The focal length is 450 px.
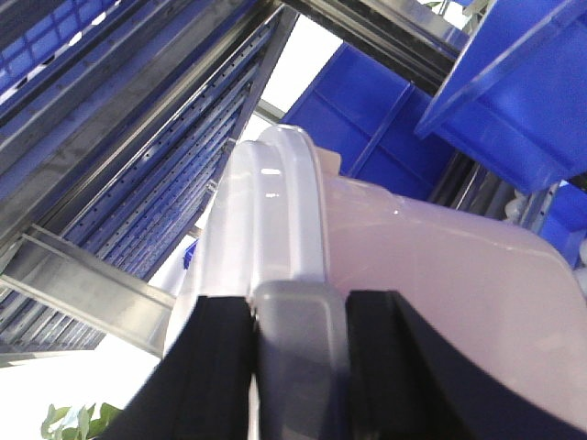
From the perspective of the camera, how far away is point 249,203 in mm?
125

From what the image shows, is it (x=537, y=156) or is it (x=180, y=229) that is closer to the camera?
(x=537, y=156)

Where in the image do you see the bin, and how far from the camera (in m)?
[440, 285], 0.150 m

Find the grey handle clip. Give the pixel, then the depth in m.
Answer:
(298, 331), 0.093 m

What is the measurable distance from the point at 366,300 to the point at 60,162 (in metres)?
0.465

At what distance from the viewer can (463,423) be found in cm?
6.3

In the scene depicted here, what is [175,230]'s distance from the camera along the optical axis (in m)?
1.649

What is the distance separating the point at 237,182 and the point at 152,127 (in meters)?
0.680

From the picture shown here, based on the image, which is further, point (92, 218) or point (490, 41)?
point (92, 218)

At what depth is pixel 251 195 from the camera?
126 millimetres

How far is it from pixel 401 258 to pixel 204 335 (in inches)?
3.11

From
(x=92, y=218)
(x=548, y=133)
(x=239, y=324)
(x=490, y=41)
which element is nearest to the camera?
(x=239, y=324)

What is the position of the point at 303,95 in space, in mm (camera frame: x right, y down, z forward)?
(20, -200, 840)

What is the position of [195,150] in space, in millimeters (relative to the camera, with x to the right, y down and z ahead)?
(-237, -132, 1122)

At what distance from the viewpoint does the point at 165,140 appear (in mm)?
881

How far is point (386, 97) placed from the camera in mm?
860

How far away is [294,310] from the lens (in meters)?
0.095

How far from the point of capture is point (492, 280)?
0.518 feet

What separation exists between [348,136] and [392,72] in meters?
0.157
